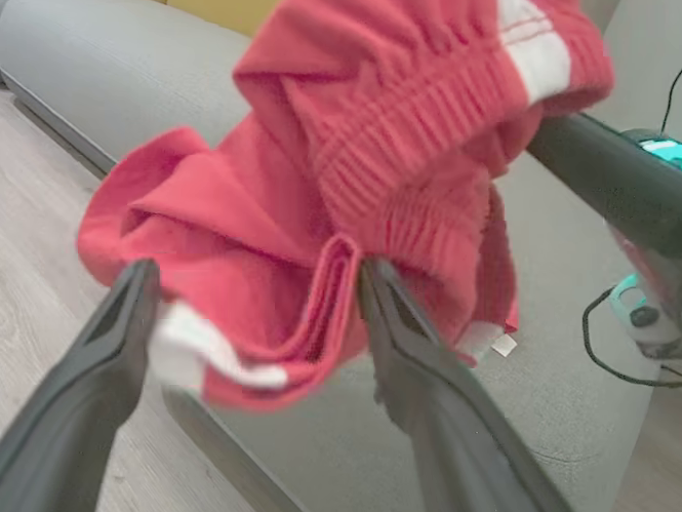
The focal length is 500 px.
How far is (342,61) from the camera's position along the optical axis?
112 mm

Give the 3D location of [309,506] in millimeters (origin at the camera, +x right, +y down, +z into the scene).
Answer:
(-36, 268, 559)

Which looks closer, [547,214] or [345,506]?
[345,506]

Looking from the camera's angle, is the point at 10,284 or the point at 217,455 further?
the point at 10,284

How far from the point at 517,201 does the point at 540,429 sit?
41.1cm

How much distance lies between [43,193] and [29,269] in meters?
0.289

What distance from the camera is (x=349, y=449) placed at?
50.6 centimetres

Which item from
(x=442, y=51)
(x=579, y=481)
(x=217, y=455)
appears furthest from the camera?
(x=217, y=455)

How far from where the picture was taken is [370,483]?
500mm

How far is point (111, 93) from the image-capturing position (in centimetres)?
105.3

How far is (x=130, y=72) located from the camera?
1021mm

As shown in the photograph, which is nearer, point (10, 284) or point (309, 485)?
point (309, 485)

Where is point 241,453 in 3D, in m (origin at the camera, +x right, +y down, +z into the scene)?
(-0.122, 0.238, 0.617)

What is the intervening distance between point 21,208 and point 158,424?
64.2 centimetres

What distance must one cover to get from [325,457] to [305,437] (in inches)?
1.09

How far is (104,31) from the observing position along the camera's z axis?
3.664 ft

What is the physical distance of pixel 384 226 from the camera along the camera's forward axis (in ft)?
0.378

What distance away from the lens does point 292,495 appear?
0.571 m

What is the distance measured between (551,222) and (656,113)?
89.9 centimetres

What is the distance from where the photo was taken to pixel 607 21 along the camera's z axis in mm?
1303

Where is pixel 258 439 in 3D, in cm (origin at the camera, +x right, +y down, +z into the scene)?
(-9.5, 20.8, 58.1)

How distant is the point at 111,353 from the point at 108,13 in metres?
1.447

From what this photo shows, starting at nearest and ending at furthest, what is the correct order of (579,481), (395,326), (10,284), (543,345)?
(395,326), (579,481), (543,345), (10,284)
